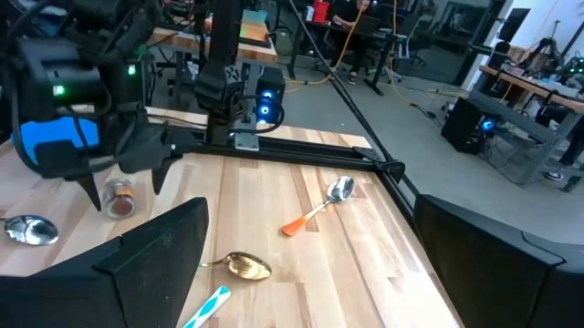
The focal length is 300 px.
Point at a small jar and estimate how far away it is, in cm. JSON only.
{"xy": [119, 197], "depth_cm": 42.4}
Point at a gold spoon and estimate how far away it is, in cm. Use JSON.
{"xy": [246, 265], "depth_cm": 39.3}
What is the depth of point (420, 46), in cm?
510.4
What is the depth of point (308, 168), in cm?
65.7
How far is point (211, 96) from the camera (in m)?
0.535
